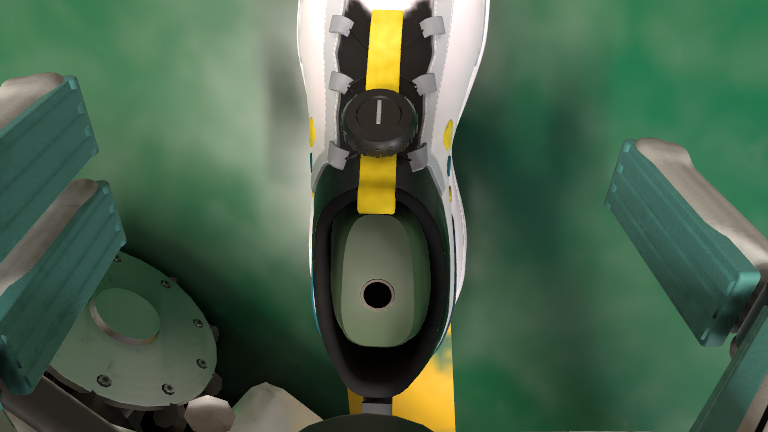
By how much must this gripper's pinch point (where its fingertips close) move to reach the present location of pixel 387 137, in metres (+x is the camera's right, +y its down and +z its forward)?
(0.006, -0.012, 0.032)

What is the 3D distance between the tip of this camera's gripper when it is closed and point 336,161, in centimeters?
4.4

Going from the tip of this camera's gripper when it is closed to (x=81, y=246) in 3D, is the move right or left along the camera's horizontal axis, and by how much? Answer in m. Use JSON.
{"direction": "left", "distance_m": 0.060}

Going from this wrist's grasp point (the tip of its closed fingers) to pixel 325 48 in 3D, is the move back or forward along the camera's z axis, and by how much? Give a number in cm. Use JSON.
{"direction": "forward", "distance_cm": 6.8}

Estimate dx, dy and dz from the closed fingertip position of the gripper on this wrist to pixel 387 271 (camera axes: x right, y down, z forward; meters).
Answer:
(0.006, 0.030, 0.053)

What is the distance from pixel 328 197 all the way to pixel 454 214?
0.085m

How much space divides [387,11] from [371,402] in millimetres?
140

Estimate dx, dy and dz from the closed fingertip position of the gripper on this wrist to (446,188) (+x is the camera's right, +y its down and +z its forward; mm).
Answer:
(29, 1, 85)

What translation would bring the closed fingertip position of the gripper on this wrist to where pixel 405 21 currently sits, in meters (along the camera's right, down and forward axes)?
(0.012, -0.057, 0.064)

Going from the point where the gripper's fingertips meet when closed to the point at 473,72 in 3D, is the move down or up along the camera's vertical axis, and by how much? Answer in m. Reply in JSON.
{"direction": "up", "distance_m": 0.051}

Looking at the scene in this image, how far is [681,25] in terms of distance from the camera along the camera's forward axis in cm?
25.8

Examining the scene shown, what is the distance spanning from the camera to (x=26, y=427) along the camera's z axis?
0.541ft

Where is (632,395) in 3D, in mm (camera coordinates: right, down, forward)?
(138, 100, 309)

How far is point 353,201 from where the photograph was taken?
0.175 meters

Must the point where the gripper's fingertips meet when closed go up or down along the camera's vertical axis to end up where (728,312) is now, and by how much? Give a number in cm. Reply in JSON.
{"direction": "down", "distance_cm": 2.8}

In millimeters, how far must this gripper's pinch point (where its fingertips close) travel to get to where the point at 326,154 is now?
56

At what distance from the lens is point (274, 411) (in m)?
0.250

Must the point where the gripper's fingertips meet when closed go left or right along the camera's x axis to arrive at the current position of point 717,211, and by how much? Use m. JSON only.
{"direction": "right", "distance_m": 0.067}

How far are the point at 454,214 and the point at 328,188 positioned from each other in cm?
8.5

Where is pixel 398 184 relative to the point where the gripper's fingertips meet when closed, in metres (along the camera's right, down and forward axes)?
(0.009, 0.002, 0.041)
